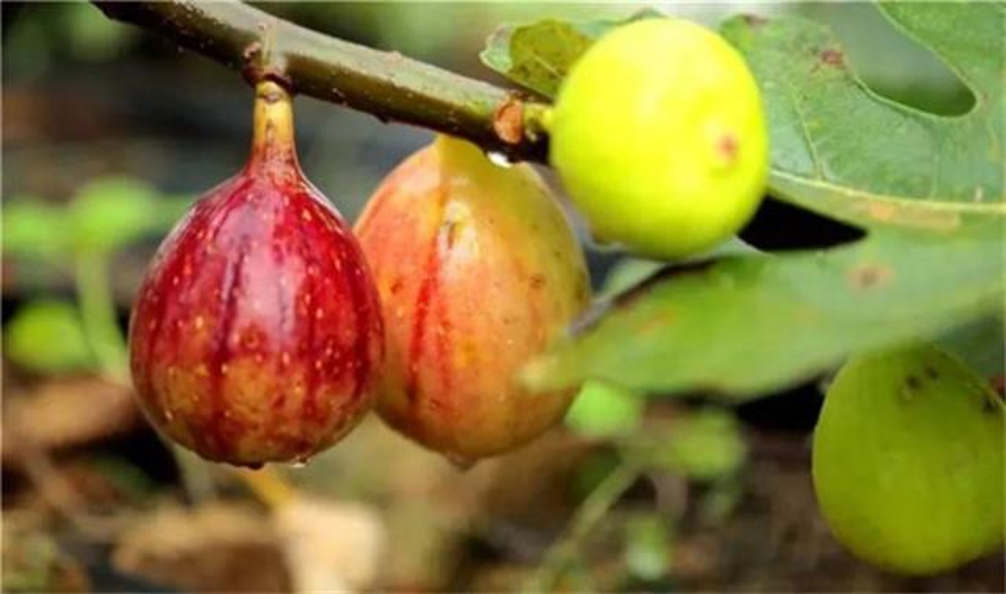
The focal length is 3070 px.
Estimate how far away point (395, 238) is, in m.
0.619
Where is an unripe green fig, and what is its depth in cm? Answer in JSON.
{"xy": [469, 299], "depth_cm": 61.0}
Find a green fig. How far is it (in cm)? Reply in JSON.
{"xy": [660, 139], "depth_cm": 48.6}
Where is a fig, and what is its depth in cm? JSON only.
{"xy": [258, 313], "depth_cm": 55.7}
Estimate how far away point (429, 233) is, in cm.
61.4
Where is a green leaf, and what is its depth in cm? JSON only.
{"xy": [780, 315], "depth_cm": 47.4}
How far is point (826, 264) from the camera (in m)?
0.485
